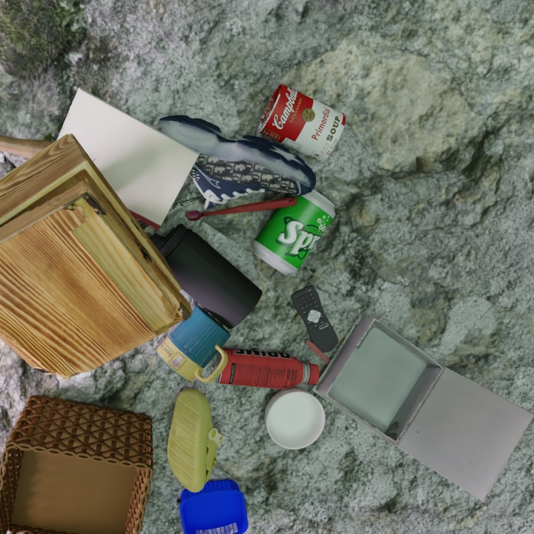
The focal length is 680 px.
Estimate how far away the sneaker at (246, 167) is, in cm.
109.9
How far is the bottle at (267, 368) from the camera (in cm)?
117.9
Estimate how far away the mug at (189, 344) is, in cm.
114.3
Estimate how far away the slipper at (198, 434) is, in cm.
118.6
